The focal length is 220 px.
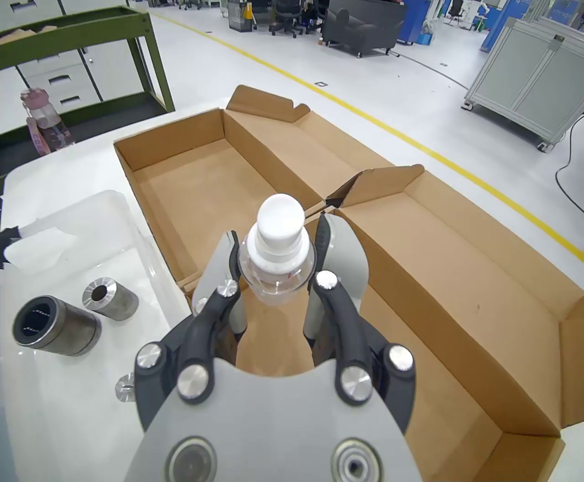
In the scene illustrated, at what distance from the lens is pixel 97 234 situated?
0.904 ft

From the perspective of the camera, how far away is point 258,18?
3.638 metres

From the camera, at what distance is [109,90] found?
155.2 centimetres

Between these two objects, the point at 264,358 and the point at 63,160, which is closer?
the point at 264,358

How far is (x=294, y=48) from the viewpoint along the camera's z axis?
120.50 inches

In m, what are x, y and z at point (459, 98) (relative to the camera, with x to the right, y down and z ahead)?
(2.154, -1.635, 2.454)

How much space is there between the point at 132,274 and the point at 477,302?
450 mm

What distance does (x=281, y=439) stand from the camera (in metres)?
0.047

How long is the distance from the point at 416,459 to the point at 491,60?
319.6 centimetres

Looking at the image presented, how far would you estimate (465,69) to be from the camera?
3.314 metres

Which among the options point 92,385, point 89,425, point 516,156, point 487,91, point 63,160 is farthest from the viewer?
point 487,91

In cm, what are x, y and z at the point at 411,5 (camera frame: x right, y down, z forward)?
(211.3, -372.4, 317.8)

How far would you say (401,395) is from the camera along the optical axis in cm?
5.9

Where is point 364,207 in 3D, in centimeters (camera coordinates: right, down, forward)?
(11.9, -3.7, 31.8)

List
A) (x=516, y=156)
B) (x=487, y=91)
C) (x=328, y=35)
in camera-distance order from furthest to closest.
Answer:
(x=328, y=35) > (x=487, y=91) > (x=516, y=156)

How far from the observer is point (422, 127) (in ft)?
6.157

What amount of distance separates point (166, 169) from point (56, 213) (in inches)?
8.57

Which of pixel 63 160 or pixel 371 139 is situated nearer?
pixel 63 160

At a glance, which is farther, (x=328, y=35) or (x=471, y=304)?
(x=328, y=35)

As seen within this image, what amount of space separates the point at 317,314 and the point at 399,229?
0.267 m

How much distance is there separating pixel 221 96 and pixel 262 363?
2.292 m

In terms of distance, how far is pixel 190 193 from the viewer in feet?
1.286

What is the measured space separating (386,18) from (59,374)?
4.388 m
